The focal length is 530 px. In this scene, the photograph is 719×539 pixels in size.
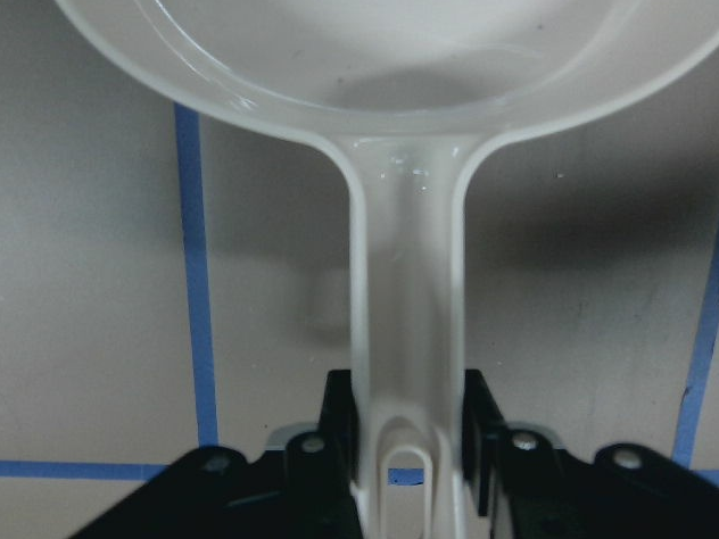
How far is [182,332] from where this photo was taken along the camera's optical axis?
248mm

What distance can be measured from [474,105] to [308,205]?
80 mm

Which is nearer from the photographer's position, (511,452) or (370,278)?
(511,452)

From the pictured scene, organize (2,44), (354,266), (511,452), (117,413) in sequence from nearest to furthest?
(511,452), (354,266), (2,44), (117,413)

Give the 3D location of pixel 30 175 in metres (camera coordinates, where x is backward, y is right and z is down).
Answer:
(-0.229, -0.141, -0.040)

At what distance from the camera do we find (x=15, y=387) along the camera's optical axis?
25.6 centimetres

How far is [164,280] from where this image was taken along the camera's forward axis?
0.241m

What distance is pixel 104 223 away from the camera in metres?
0.235

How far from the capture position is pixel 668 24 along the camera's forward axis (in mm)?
174

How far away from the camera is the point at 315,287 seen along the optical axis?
0.792 feet

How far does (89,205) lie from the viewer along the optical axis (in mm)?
232

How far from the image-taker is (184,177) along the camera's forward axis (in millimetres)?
229

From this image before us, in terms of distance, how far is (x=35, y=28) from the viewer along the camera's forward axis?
213mm

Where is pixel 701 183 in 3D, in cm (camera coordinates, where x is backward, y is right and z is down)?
(-22.7, 14.8, -3.7)

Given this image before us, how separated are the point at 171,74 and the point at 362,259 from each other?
8.3 cm

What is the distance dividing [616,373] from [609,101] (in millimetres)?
152

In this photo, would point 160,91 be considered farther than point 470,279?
No

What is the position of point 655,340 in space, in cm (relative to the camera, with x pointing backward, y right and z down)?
(-24.7, 13.9, 3.3)

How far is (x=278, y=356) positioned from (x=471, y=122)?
0.447ft

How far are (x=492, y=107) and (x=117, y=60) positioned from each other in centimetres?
12.6

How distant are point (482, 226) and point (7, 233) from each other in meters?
0.209

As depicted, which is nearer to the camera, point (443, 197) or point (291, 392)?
point (443, 197)

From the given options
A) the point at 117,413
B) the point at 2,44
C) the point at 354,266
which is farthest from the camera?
the point at 117,413
